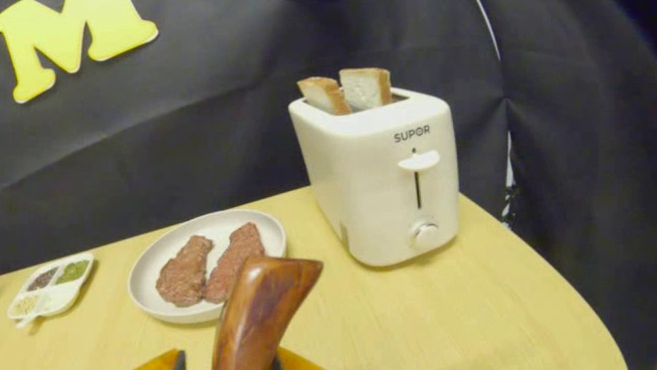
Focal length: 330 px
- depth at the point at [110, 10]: 438 millimetres
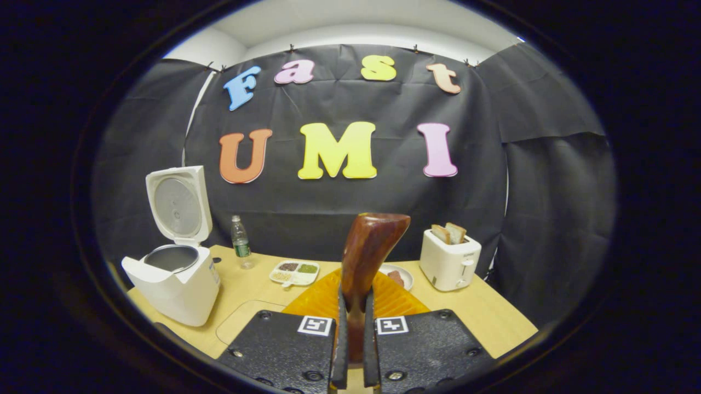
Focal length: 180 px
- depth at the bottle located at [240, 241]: 506 millimetres
